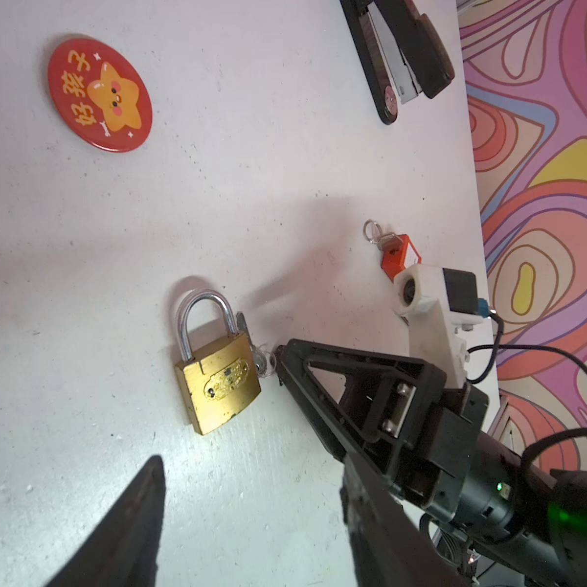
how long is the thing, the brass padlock Around 7 cm
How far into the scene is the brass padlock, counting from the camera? Around 19 cm
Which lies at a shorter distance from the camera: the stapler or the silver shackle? The silver shackle
